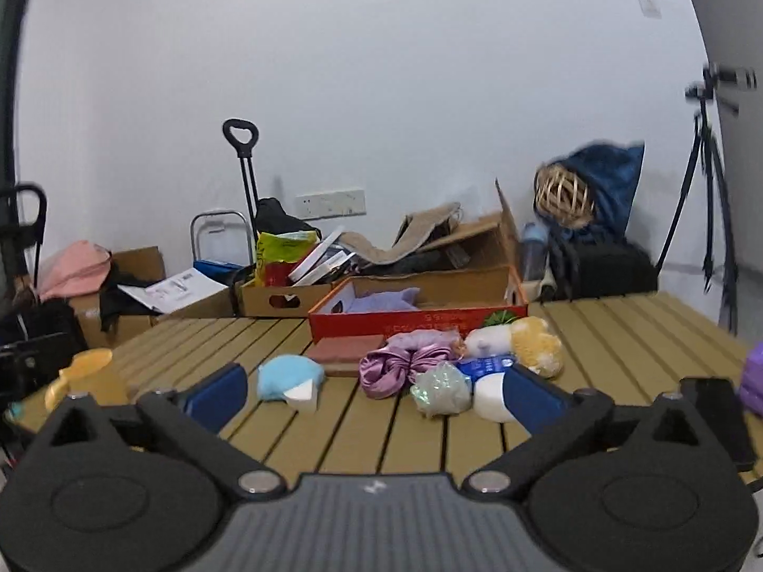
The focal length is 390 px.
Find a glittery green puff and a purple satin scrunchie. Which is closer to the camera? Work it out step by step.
Glittery green puff: pixel (441, 390), depth ≈ 40.5 cm
Purple satin scrunchie: pixel (402, 366), depth ≈ 47.9 cm
Depths: 40.5 < 47.9
Answer: glittery green puff
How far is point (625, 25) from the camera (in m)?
0.980
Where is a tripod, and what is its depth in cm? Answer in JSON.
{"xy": [707, 190], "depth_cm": 82.1}
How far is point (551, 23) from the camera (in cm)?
105.4
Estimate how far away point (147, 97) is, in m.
1.447
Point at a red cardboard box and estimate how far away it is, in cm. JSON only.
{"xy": [417, 316], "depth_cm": 55.8}
